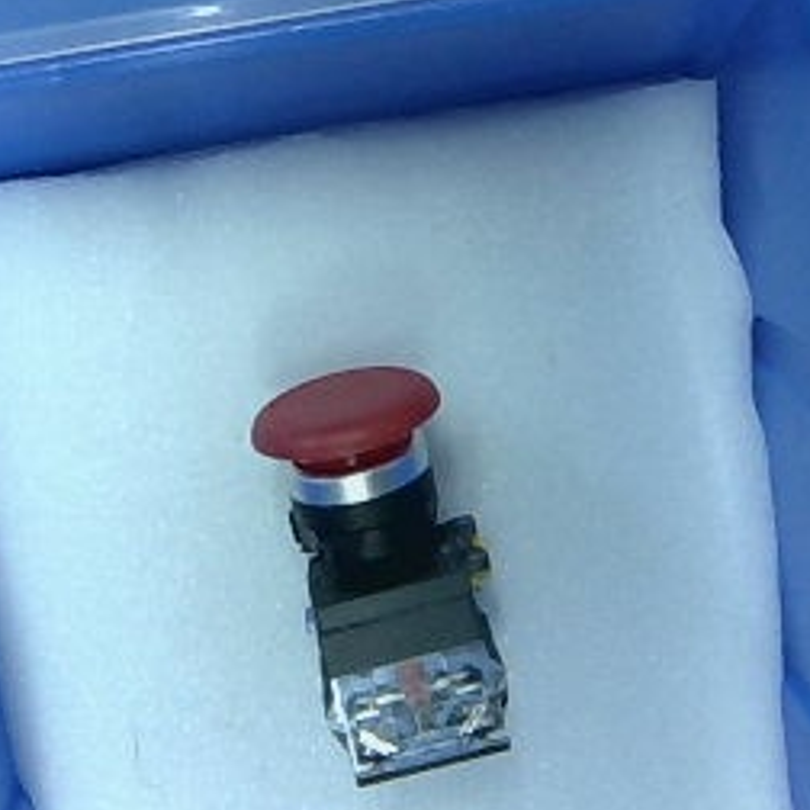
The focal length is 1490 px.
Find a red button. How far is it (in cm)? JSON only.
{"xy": [345, 422], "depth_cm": 28.4}
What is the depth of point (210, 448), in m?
0.319
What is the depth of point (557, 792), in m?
0.331
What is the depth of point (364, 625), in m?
0.293
